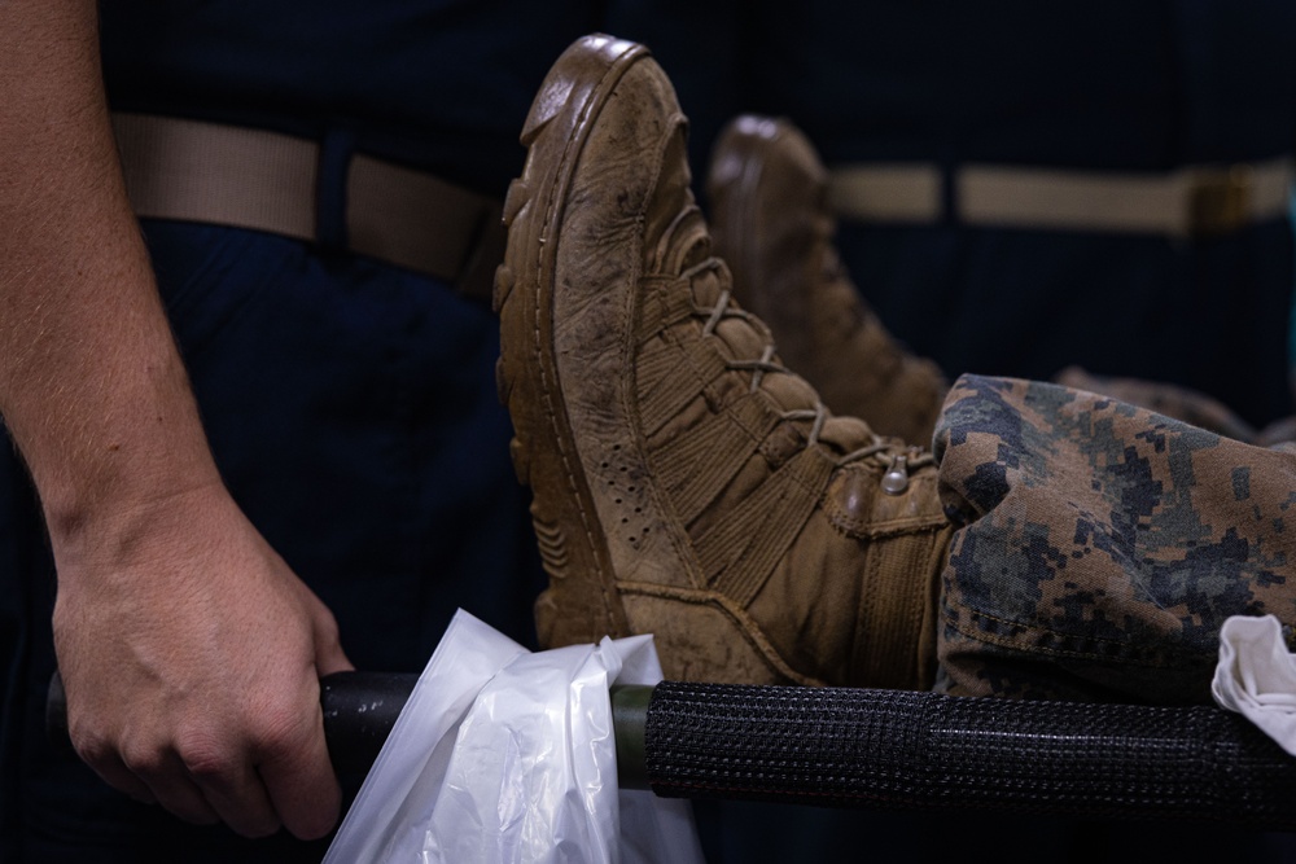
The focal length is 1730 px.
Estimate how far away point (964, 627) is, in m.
0.722
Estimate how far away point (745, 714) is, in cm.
71.3
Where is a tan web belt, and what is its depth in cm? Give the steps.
Pixel: (292, 194)
Edge pixels: (121, 148), (502, 245)
Apparent span = sqrt((502 - 121)**2 + (245 - 148)**2) = 393 px
Physical span ~ 19.7 cm
Depth = focal length * physical span / apparent span = 1730 * 19.7 / 393 = 86.7 cm
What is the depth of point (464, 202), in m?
0.933
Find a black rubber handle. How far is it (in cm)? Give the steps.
Pixel: (338, 704)
Edge pixels: (46, 716), (398, 714)
Apparent span = sqrt((398 - 46)**2 + (716 - 714)**2) = 352 px
Physical span ~ 15.4 cm
Depth = focal length * physical span / apparent span = 1730 * 15.4 / 352 = 75.7 cm
